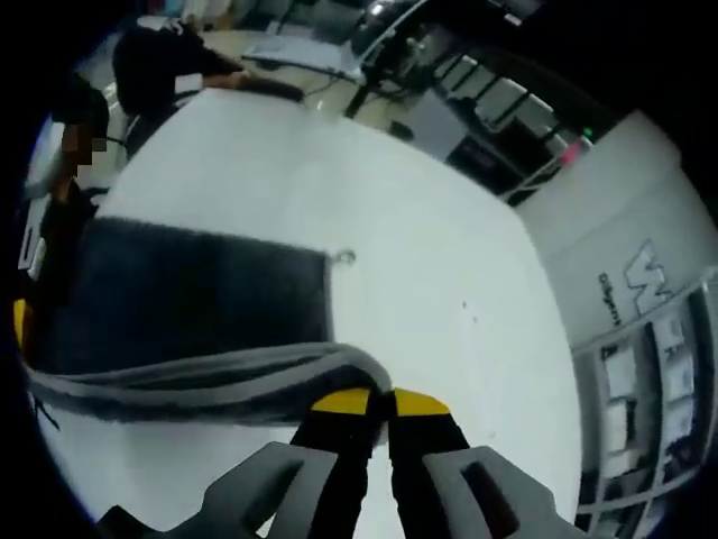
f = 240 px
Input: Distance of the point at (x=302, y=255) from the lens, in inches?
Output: 10.3 in.
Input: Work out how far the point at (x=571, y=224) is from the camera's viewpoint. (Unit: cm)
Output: 170.5 cm.
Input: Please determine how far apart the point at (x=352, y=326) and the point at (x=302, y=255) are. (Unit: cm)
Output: 9.8 cm.
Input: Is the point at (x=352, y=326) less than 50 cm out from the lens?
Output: Yes.
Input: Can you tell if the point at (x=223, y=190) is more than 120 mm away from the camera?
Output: Yes.
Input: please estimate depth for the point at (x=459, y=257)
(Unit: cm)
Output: 43.8 cm.
